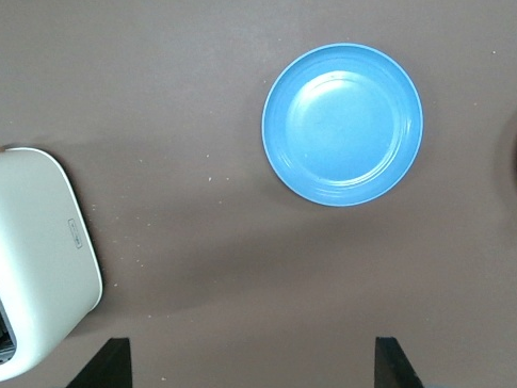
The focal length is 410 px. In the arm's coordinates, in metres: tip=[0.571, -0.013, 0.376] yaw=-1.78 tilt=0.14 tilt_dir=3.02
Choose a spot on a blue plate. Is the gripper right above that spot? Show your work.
Blue plate: at (342, 113)
Going straight down, the gripper lands at: (268, 170)
Error right in the image ~ 0.095 m
Error up in the image ~ 0.071 m
Image right, in the arm's axes = (cos(yaw), sin(yaw)) = (cos(-1.78), sin(-1.78)) = (-0.208, -0.978)
Image up, in the arm's axes = (-sin(yaw), cos(yaw)) = (0.978, -0.208)
Move = error right * image right + error up * image up = 0.095 * (-0.208, -0.978) + 0.071 * (0.978, -0.208) = (0.050, -0.108) m
Goal = tip + move = (0.571, -0.013) + (0.050, -0.108) = (0.621, -0.121) m
Length of the move = sqrt(0.050**2 + (-0.108)**2) = 0.119 m
Lined up (within 0.02 m)? 0.119 >= 0.02, so no
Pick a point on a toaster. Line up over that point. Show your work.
Toaster: at (17, 268)
Going straight down, the gripper lands at: (268, 170)
Error right in the image ~ -0.242 m
Error up in the image ~ -0.061 m
Image right, in the arm's axes = (cos(yaw), sin(yaw)) = (cos(-1.78), sin(-1.78)) = (-0.208, -0.978)
Image up, in the arm's axes = (-sin(yaw), cos(yaw)) = (0.978, -0.208)
Move = error right * image right + error up * image up = -0.242 * (-0.208, -0.978) + (-0.061) * (0.978, -0.208) = (-0.009, 0.249) m
Goal = tip + move = (0.571, -0.013) + (-0.009, 0.249) = (0.562, 0.236) m
Length of the move = sqrt((-0.009)**2 + 0.249**2) = 0.249 m
Lined up before the move (within 0.02 m)? 0.249 >= 0.02, so no
